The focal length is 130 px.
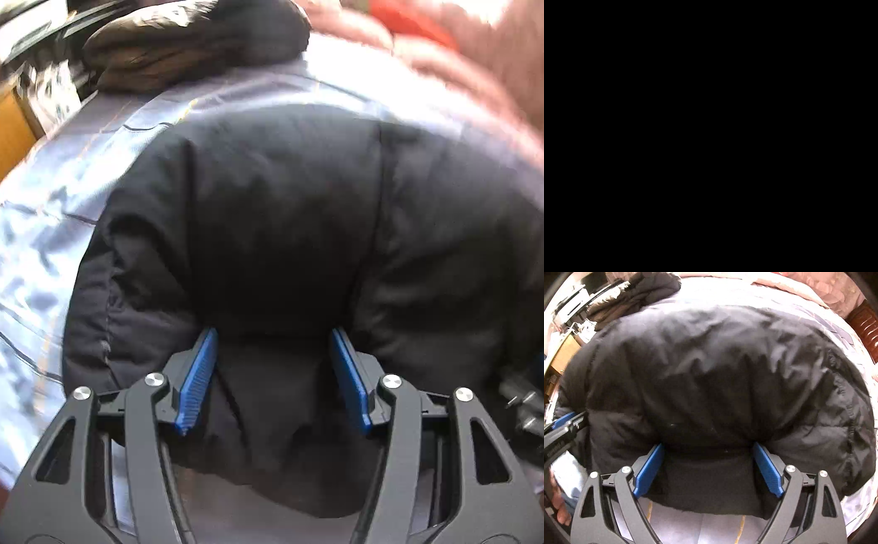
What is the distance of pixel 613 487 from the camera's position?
46mm
